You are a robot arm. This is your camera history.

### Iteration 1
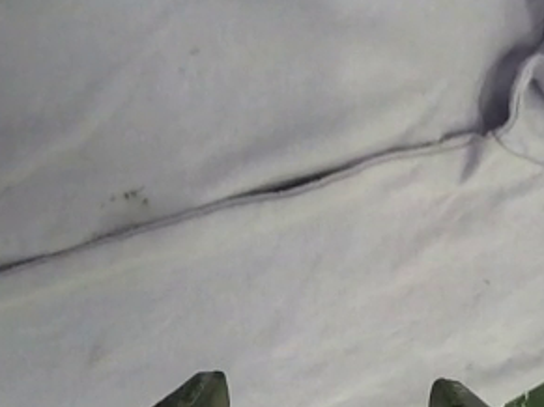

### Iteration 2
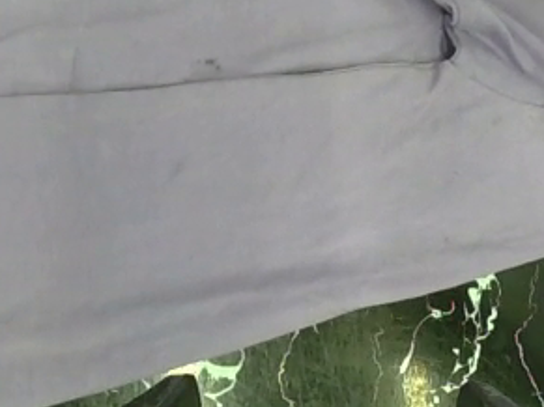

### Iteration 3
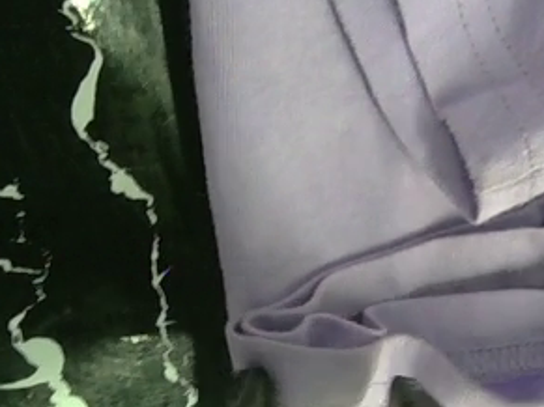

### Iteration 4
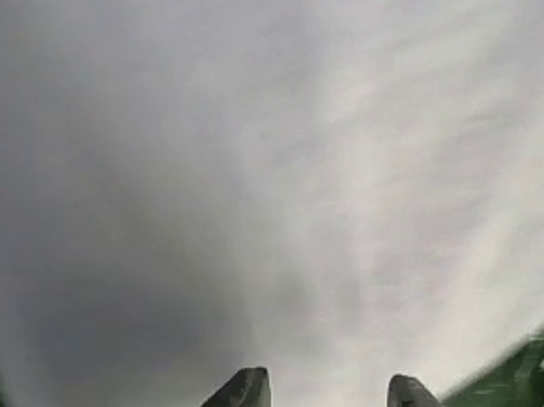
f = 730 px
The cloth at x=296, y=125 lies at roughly 16.3 centimeters from the camera.
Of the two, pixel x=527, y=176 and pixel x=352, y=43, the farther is pixel x=527, y=176.
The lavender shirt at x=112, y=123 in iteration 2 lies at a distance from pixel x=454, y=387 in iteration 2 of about 22.9 centimeters.
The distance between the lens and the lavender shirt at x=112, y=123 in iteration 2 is 34.1 centimeters.
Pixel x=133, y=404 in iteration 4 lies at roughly 16.5 centimeters from the camera.
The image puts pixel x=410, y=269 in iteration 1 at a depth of 26.9 centimeters.
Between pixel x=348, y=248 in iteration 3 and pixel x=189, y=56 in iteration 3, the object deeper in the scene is pixel x=348, y=248 in iteration 3.
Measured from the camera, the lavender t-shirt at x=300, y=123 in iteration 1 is 24.4 centimeters away.
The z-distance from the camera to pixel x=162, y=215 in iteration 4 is 15.1 centimeters.
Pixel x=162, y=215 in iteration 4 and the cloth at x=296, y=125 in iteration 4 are 3.6 centimeters apart.
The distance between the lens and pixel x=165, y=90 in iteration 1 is 22.6 centimeters.
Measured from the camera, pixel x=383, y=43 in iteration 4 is 16.9 centimeters away.
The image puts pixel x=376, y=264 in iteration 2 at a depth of 38.3 centimeters.
